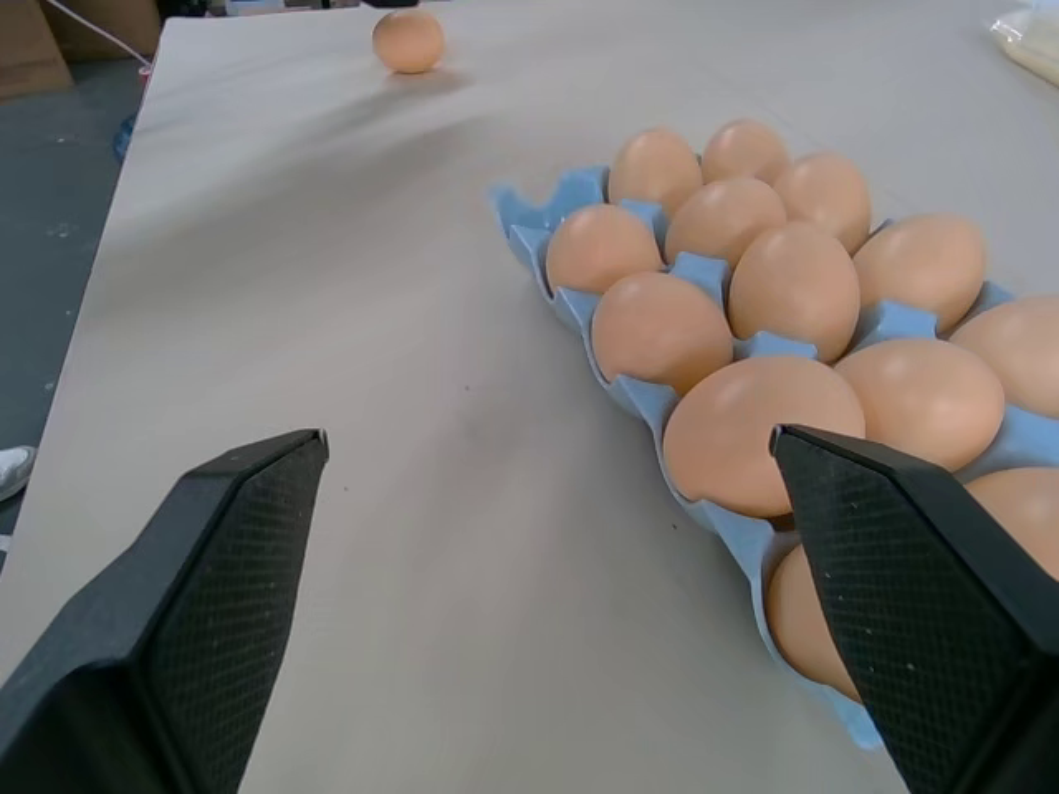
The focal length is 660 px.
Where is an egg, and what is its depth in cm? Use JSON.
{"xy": [715, 439], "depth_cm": 16.7}
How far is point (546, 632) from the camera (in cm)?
16.9
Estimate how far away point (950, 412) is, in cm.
16.8
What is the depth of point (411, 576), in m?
0.181
